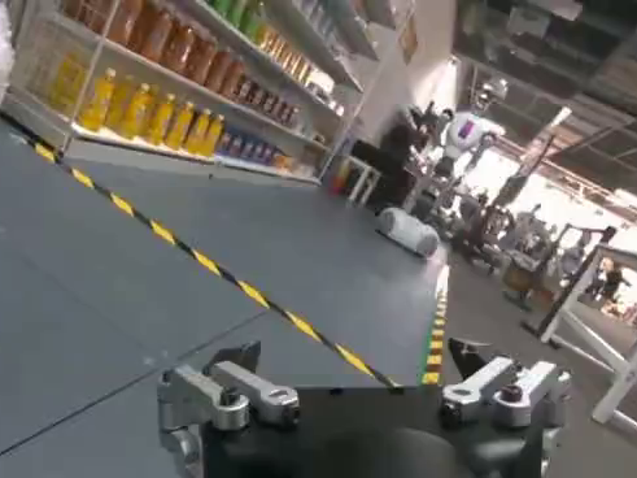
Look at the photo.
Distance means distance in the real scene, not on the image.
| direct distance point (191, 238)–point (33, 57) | 0.9 meters |
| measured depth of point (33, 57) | 1.7 meters |
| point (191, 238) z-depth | 1.6 meters |
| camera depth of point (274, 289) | 1.5 meters |
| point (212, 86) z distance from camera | 2.3 meters |
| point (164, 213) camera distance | 1.7 meters |
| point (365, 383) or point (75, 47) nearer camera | point (365, 383) |
